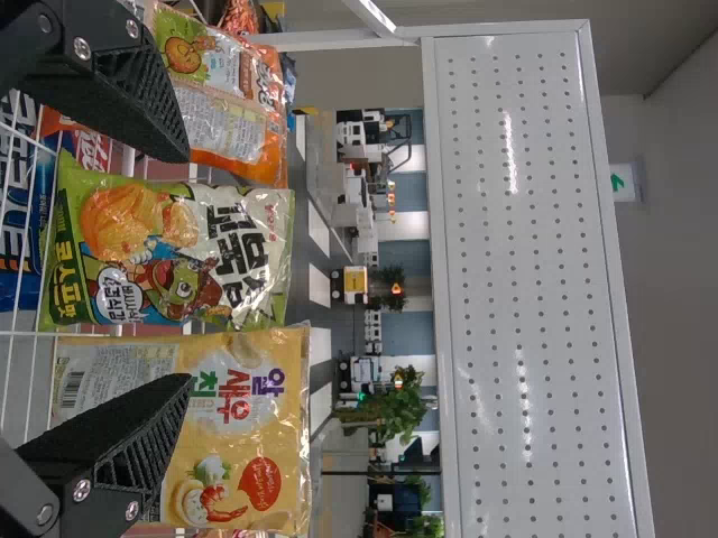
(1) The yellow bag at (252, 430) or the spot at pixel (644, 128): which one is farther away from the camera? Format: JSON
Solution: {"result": "spot at pixel (644, 128)"}
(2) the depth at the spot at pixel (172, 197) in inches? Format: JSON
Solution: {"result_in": 16.3}
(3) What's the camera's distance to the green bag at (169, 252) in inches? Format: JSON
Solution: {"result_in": 15.9}
